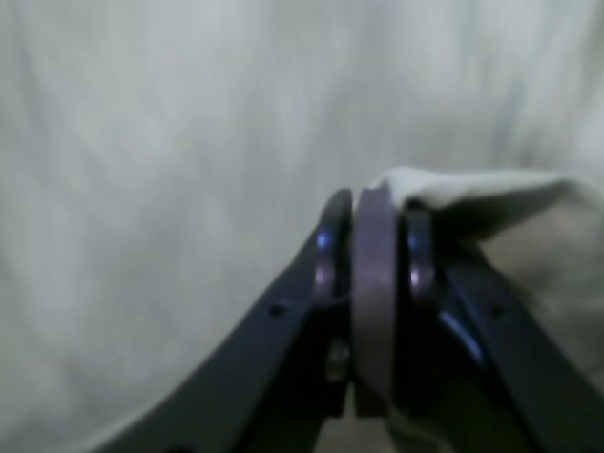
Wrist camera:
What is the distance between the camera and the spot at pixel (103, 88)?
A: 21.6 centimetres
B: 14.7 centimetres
A
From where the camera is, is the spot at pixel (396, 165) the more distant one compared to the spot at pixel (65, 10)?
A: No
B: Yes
A
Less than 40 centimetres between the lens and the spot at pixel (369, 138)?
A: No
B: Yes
B
